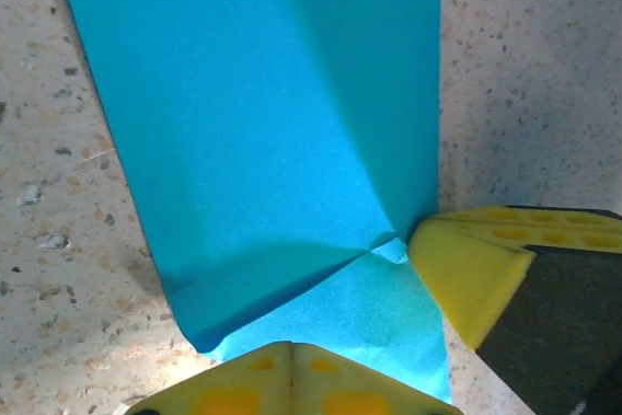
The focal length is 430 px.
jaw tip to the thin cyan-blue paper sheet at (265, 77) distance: 7.0 cm
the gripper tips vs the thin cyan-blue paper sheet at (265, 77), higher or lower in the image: lower
